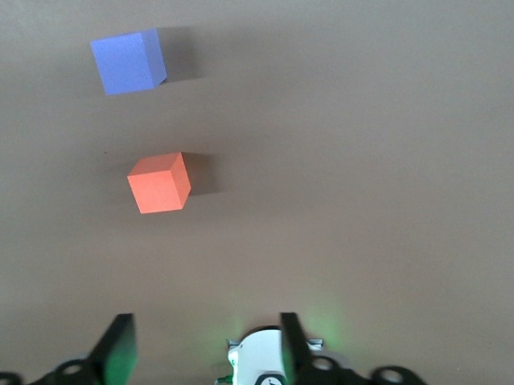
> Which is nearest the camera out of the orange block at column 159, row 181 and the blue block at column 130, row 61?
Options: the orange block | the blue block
the blue block
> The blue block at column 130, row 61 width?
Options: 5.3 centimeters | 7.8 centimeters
7.8 centimeters
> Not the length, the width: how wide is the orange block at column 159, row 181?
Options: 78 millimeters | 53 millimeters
78 millimeters
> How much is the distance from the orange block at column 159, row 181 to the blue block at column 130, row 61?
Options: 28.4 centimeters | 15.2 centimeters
15.2 centimeters
